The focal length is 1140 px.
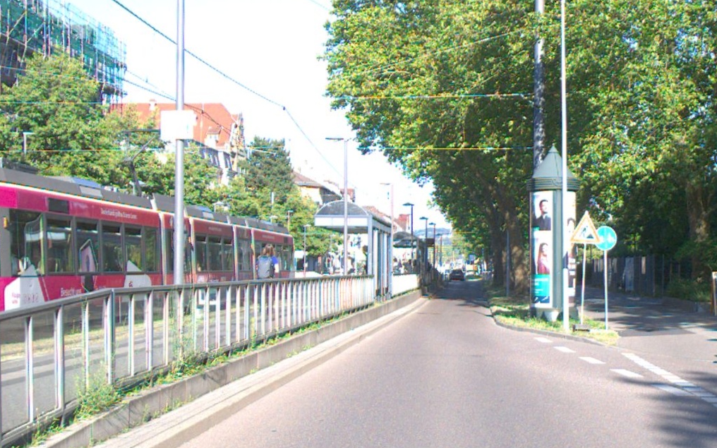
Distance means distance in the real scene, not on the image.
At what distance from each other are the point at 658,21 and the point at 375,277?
11886 mm

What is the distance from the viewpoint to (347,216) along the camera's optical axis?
4171cm

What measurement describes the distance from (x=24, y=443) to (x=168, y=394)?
11.7 feet

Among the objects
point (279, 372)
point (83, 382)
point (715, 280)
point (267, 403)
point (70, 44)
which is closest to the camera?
point (83, 382)

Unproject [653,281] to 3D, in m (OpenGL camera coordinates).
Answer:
(14.57, -2.70, -55.32)

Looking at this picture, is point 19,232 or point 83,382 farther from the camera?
point 19,232

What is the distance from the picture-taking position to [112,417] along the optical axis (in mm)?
9736

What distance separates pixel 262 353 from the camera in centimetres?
1694

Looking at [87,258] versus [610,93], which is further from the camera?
[610,93]

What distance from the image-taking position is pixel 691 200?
141 ft

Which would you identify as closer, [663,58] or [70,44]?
[663,58]

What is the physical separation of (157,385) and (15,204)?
1261 centimetres

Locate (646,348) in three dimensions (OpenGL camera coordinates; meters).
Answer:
(6.42, -2.66, -24.95)

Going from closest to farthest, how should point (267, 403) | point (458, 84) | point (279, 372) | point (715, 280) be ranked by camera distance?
point (267, 403) → point (279, 372) → point (715, 280) → point (458, 84)

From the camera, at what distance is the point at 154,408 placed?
1080cm

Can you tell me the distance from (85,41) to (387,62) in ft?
109

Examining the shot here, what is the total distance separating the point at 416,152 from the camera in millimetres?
54530

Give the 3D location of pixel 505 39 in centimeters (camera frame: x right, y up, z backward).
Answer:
(587, 703, -4533)

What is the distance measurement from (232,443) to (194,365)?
1914 millimetres

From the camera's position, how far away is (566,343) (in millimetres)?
27434

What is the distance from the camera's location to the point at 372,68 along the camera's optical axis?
5323cm

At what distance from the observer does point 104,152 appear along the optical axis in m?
67.1

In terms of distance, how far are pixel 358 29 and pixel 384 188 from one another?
10.1 m
